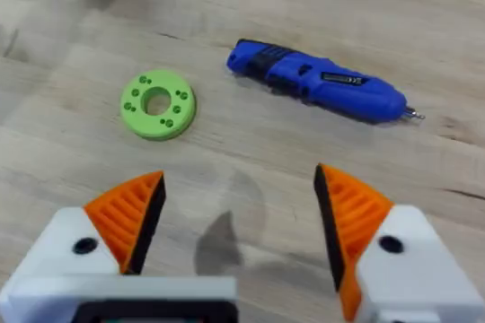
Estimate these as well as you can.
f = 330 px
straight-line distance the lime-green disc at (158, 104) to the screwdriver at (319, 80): 197 mm
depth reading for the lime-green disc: 416 mm
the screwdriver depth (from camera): 367 mm
